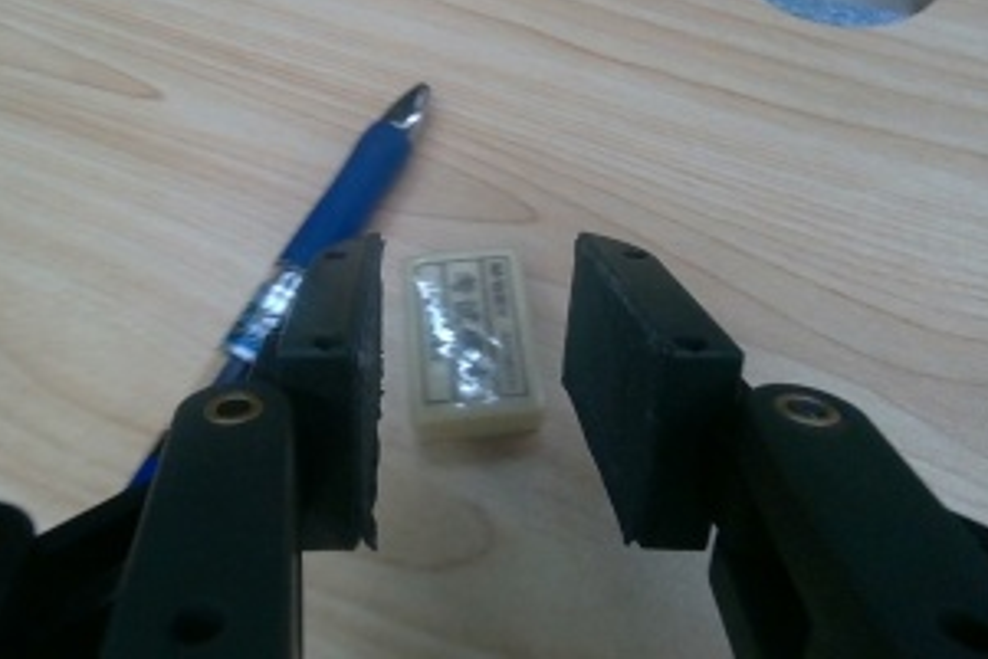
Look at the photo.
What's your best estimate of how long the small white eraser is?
My estimate is 3.3 cm.
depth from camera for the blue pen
About 14.6 cm from the camera.
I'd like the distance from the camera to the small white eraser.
12.5 cm from the camera.
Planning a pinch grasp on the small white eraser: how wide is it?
Somewhere near 1.9 cm.
